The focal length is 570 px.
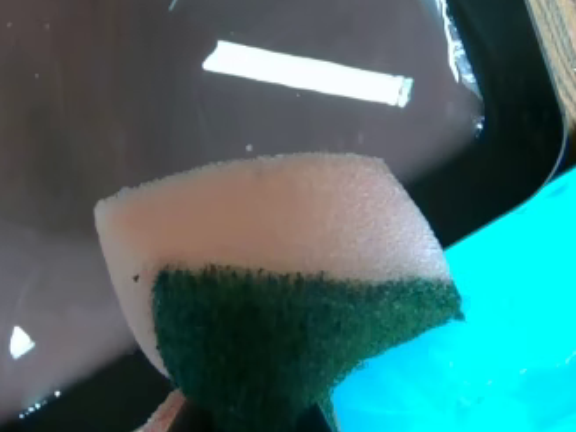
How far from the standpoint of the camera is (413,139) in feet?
0.758

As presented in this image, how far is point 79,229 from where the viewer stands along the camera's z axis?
0.699 feet

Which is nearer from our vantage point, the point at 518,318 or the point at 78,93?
the point at 78,93

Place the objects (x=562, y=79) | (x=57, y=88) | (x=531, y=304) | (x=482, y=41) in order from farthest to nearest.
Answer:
(x=531, y=304), (x=562, y=79), (x=482, y=41), (x=57, y=88)

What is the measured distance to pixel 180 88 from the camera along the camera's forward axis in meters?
0.201

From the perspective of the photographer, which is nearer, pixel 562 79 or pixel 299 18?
pixel 299 18

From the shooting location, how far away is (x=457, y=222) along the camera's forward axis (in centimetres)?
21.5

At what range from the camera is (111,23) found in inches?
7.34

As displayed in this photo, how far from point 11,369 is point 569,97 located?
0.259 metres

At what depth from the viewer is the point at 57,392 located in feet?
0.781

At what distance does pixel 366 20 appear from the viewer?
0.207 m

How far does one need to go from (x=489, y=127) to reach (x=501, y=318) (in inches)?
4.01

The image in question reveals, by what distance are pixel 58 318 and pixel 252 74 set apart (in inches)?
4.89

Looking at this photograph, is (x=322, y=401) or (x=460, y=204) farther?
(x=460, y=204)

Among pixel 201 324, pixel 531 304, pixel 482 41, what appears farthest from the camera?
pixel 531 304

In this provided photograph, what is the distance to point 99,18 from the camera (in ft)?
0.606

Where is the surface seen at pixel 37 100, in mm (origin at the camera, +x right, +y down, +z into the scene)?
(-87, -40, 190)

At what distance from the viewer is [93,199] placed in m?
0.209

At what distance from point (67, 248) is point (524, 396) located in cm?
24.3

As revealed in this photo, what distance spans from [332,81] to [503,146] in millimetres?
71

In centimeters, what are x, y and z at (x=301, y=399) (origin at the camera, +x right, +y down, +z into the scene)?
(0.2, 2.5, 7.9)

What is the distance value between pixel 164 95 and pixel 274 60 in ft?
0.138

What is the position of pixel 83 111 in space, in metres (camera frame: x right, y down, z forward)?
(-0.073, -0.037, 0.196)
